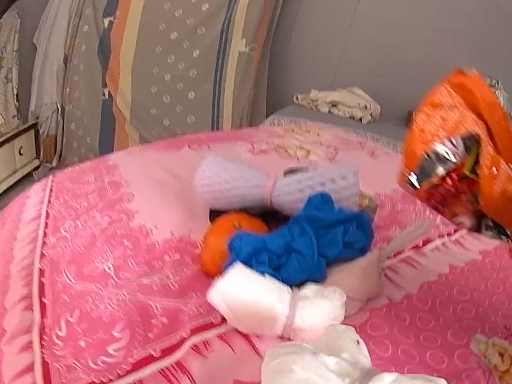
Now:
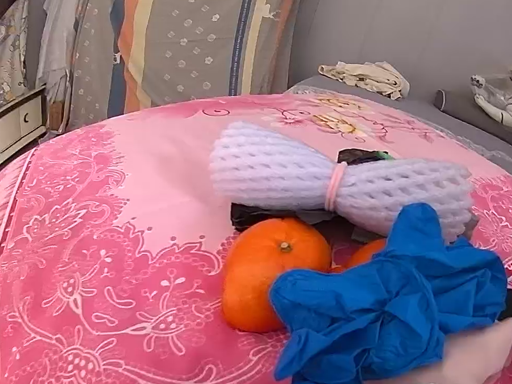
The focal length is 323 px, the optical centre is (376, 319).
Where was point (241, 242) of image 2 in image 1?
[213, 226]
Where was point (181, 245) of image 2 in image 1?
[177, 236]
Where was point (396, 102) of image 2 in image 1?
[366, 125]
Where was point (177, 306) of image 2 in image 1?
[174, 268]
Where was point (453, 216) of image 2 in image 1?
[345, 201]
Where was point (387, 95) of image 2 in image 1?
[359, 119]
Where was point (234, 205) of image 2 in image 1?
[212, 210]
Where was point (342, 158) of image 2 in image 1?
[285, 175]
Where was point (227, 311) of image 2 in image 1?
[204, 265]
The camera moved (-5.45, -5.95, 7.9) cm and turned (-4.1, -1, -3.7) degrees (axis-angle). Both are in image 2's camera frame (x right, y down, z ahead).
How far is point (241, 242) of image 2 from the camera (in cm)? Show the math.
Same point in image 1: (213, 226)
Lens distortion: too large to triangulate
Estimated depth ≈ 13.5 cm
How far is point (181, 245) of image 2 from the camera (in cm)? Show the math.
Same point in image 1: (177, 236)
Lens distortion: too large to triangulate
Estimated depth ≈ 15.9 cm
